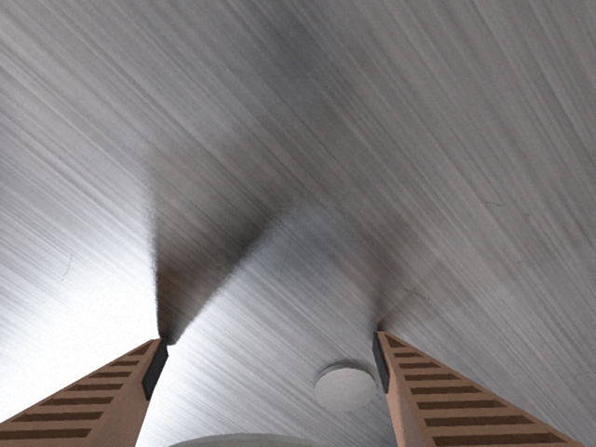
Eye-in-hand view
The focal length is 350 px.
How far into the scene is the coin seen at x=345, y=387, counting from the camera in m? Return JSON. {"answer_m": 0.123}
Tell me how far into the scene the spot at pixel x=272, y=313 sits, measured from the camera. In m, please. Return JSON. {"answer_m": 0.111}
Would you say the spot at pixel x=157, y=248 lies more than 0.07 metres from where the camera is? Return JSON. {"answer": true}
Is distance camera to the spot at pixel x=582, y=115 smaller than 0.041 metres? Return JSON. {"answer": false}
